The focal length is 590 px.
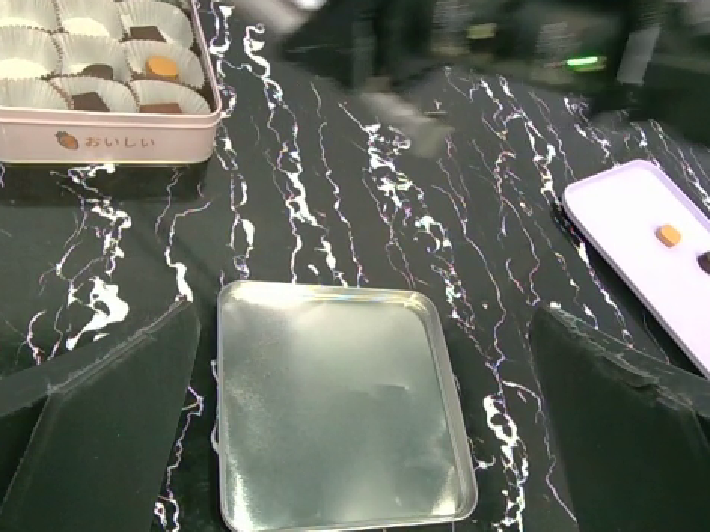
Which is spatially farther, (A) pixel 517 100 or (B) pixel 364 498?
(A) pixel 517 100

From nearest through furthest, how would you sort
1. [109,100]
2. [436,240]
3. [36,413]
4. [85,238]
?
[36,413]
[85,238]
[109,100]
[436,240]

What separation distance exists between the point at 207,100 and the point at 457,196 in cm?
27.0

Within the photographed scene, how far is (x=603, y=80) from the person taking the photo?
276 mm

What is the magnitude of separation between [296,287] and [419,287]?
4.61 inches

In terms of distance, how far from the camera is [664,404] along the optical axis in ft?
0.277

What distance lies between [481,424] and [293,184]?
27.0 centimetres

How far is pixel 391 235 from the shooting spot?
0.557 meters

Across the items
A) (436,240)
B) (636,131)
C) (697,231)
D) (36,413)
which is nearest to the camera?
(36,413)

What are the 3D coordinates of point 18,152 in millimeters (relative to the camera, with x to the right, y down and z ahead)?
(-258, -87, 453)

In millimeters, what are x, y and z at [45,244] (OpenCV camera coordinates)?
(-226, -16, 432)

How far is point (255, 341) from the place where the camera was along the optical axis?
0.445 meters

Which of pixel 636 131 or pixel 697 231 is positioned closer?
pixel 697 231

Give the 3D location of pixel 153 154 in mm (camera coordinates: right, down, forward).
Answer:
(-171, -95, 499)

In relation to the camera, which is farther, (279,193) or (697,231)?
(697,231)

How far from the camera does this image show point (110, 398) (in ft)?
0.336

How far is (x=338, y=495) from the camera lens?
403 mm

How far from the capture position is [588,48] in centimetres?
27.3

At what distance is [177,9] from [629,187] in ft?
1.888

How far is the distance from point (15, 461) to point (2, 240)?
40.8 cm

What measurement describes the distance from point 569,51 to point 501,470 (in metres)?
0.318

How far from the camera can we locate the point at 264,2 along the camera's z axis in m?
0.370

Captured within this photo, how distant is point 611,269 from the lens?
2.108 feet
